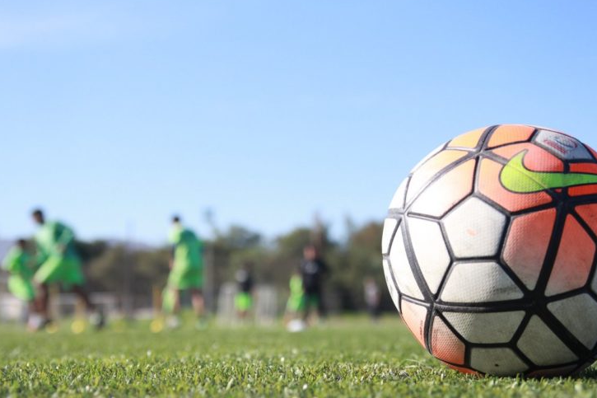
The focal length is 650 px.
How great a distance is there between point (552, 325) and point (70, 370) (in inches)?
117

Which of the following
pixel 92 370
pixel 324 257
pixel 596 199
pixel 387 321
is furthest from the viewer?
pixel 324 257

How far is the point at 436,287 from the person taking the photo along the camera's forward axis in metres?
3.48

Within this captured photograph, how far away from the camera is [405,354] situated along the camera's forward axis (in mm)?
5565

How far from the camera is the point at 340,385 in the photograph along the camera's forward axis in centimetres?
330

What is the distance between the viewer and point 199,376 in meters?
3.75

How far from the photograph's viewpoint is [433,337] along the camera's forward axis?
3662 mm

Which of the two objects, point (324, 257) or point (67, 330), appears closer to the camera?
point (67, 330)

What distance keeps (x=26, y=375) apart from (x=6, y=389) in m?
0.73

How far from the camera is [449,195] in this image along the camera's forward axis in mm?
3482

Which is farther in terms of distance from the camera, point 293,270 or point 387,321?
point 293,270

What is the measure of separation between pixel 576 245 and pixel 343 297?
43.8 metres

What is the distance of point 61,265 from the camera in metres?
12.7

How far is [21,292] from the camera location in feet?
51.1

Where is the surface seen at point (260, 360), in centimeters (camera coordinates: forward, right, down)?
(506, -30, 126)

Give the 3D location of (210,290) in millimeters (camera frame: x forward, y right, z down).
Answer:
(37819, -5147, 5342)

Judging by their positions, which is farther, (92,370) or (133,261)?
(133,261)

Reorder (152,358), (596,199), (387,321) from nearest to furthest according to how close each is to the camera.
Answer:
(596,199) < (152,358) < (387,321)

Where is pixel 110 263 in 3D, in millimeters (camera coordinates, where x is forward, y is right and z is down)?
(48630, -14096, 4824)

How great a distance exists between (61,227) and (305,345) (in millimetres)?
7445

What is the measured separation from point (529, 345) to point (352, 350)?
10.3 ft

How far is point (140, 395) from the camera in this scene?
9.84ft

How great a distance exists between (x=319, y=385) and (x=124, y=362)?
83.4 inches
